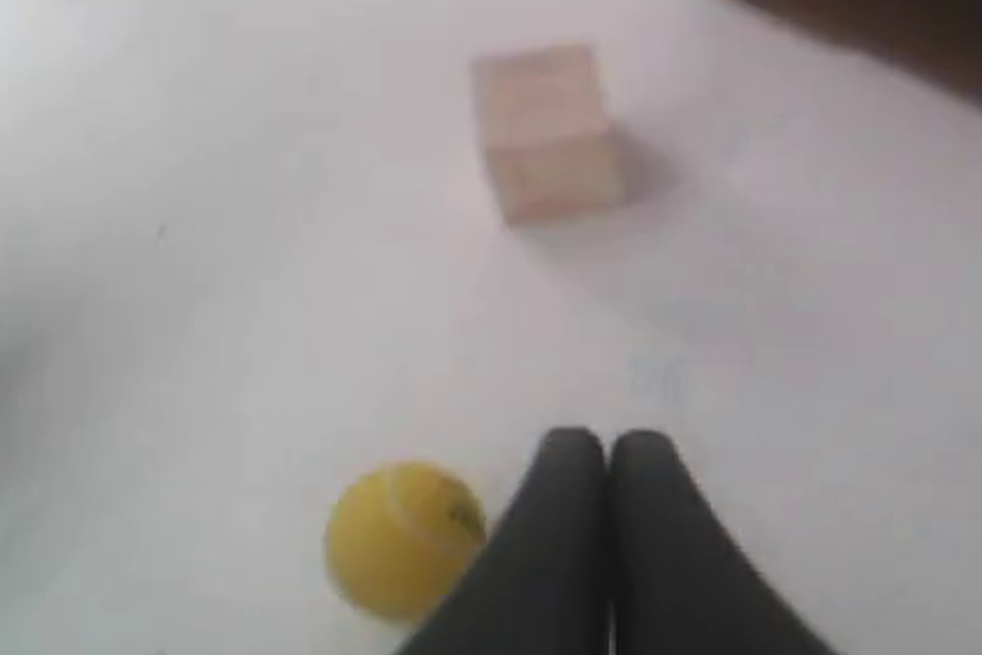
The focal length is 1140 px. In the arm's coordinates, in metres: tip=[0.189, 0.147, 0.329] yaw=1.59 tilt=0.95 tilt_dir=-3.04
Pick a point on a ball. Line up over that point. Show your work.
Ball: at (399, 540)
Where the gripper would land: below the image
Error right in the image ~ -0.102 m
Error up in the image ~ 0.097 m
Image right, in the arm's axes = (cos(yaw), sin(yaw)) = (cos(1.59), sin(1.59)) = (-0.019, 1.000)
Image up, in the arm's axes = (-sin(yaw), cos(yaw)) = (-1.000, -0.019)
Move = error right * image right + error up * image up = -0.102 * (-0.019, 1.000) + 0.097 * (-1.000, -0.019) = (-0.095, -0.104) m
Target = tip + move = (0.189, 0.147) + (-0.095, -0.104) = (0.094, 0.043) m
Length of the move = sqrt((-0.095)**2 + (-0.104)**2) = 0.141 m
Already lined up (within 0.02 m)? 0.141 >= 0.02, so no
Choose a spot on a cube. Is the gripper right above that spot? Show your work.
Cube: at (550, 133)
Where the gripper would land: below the image
Error right in the image ~ -0.049 m
Error up in the image ~ 0.275 m
Image right, in the arm's axes = (cos(yaw), sin(yaw)) = (cos(1.59), sin(1.59)) = (-0.019, 1.000)
Image up, in the arm's axes = (-sin(yaw), cos(yaw)) = (-1.000, -0.019)
Move = error right * image right + error up * image up = -0.049 * (-0.019, 1.000) + 0.275 * (-1.000, -0.019) = (-0.274, -0.054) m
Target = tip + move = (0.189, 0.147) + (-0.274, -0.054) = (-0.085, 0.093) m
Length of the move = sqrt((-0.274)**2 + (-0.054)**2) = 0.279 m
Lined up (within 0.02 m)? 0.279 >= 0.02, so no
